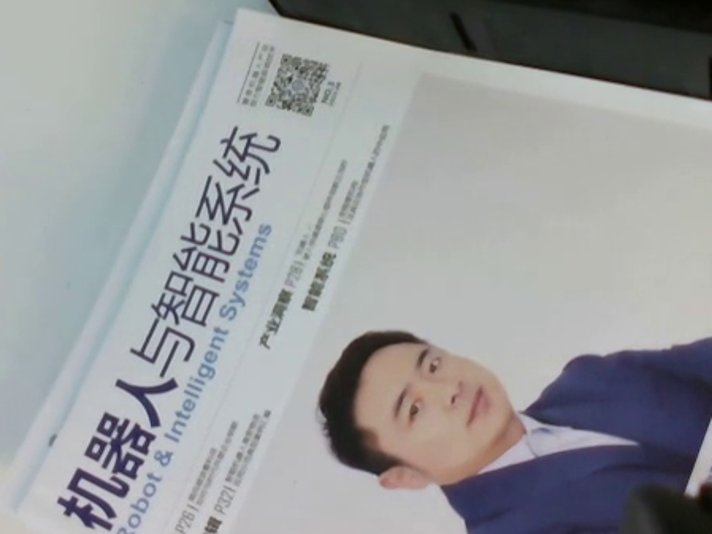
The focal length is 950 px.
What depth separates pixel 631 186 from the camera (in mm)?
316

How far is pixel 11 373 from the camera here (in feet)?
1.419

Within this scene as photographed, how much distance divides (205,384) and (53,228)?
0.144m

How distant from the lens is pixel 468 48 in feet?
1.120

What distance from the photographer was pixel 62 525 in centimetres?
35.7

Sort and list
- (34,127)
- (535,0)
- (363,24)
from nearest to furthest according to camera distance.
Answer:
(535,0), (363,24), (34,127)

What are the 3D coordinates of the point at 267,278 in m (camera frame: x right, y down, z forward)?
(-0.033, 0.004, 0.353)

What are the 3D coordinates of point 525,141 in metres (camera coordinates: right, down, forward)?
(0.058, -0.043, 0.333)

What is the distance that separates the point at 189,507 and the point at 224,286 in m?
0.083

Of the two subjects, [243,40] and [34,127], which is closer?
[243,40]

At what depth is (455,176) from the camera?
0.338 m

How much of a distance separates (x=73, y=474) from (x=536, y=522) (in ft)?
0.578

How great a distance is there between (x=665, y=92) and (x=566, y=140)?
3.3 cm

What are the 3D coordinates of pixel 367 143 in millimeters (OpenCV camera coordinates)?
(4, -46, 354)

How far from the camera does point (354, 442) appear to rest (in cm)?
32.3

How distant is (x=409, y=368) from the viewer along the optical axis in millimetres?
324

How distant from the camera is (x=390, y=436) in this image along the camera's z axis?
319mm

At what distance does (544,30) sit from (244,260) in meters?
0.134

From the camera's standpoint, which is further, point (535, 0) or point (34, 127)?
point (34, 127)

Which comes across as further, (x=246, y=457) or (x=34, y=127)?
(x=34, y=127)

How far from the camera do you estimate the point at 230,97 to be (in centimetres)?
38.1

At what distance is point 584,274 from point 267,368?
4.51 inches

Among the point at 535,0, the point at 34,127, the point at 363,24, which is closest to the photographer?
the point at 535,0
